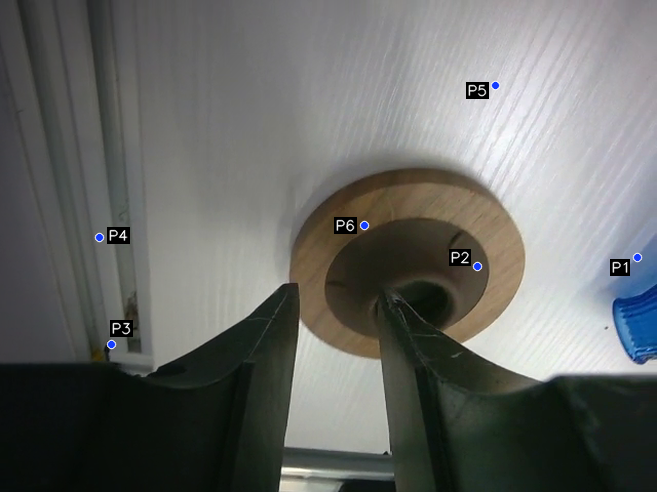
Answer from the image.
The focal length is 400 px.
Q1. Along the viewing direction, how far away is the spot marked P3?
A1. 23.3 centimeters or so.

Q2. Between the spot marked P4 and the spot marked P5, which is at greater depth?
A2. The spot marked P4 sits farther back.

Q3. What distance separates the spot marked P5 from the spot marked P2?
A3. Best guess: 7.0 centimeters.

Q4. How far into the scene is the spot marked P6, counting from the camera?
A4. Close to 15.2 centimeters.

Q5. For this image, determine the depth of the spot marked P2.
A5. 16.5 centimeters, roughly.

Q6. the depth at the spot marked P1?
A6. 18.2 centimeters, roughly.

